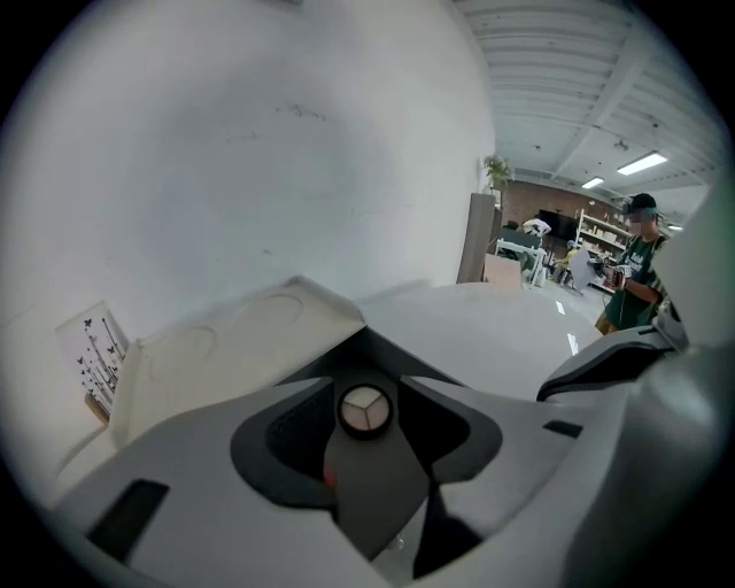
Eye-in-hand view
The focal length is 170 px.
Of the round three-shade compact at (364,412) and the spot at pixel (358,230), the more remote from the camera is the spot at pixel (358,230).
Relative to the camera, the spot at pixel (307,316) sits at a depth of 174 mm.
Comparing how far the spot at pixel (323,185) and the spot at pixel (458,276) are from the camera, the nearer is the spot at pixel (323,185).
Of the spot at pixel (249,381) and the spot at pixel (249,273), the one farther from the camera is the spot at pixel (249,273).
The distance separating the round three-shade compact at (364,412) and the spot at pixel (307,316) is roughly 108 mm.
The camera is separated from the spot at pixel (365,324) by 172 mm.
